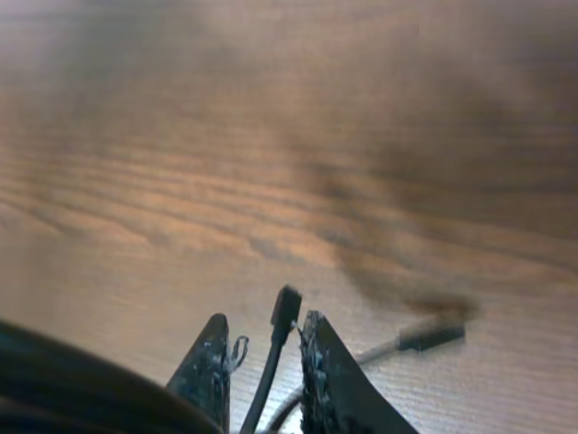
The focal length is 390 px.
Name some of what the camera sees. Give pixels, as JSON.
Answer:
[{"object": "black cord", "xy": [283, 316]}]

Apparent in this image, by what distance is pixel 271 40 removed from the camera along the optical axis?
0.286 metres

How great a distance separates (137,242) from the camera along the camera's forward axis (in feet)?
0.913

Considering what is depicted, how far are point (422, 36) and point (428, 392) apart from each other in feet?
0.691

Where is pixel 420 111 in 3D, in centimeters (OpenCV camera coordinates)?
(7.9, -6.4, 24.2)

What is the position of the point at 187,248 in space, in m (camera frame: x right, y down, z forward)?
(-0.070, 0.022, 0.265)

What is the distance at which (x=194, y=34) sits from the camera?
1.015 ft

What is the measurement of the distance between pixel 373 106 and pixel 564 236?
0.410 feet

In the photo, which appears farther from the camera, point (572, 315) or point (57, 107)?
point (57, 107)

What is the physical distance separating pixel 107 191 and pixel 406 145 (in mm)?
222

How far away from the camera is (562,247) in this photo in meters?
0.205

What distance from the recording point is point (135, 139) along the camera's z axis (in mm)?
302

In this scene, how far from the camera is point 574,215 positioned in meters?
0.207

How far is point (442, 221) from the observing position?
0.733ft

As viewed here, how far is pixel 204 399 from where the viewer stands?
0.061 meters

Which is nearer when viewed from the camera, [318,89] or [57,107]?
[318,89]

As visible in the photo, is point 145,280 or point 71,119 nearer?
point 145,280

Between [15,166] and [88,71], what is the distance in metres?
0.109
